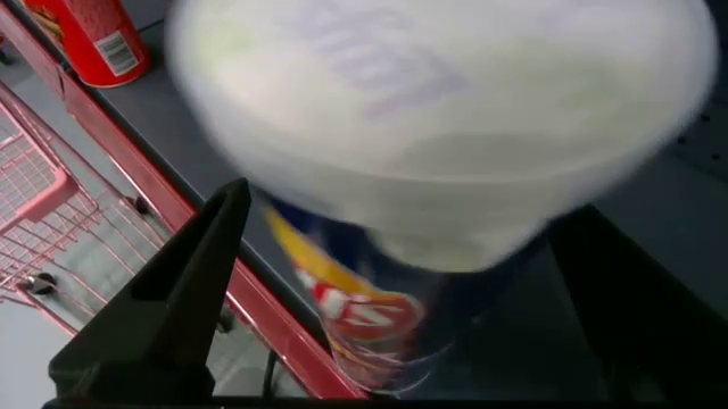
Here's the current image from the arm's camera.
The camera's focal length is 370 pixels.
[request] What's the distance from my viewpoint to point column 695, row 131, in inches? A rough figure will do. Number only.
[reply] 11
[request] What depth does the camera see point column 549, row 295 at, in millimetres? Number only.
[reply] 237
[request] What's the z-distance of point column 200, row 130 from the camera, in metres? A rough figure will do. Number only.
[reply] 0.32
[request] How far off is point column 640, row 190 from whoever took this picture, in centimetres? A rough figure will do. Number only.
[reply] 29
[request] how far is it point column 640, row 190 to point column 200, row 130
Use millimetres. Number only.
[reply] 357
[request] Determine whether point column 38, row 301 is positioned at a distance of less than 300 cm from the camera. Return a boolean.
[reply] True
